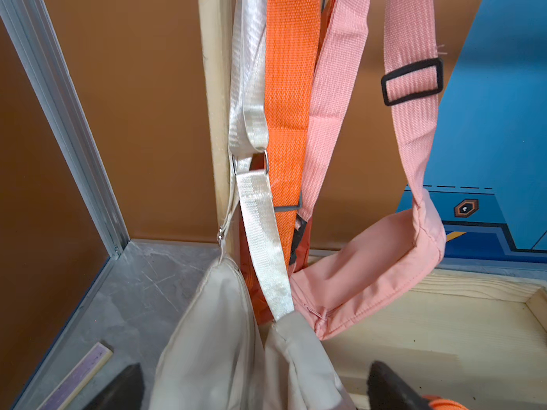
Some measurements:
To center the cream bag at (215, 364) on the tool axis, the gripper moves 4.6 centimeters left and 16.3 centimeters down.
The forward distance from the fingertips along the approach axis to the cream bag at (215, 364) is 12.9 centimeters.
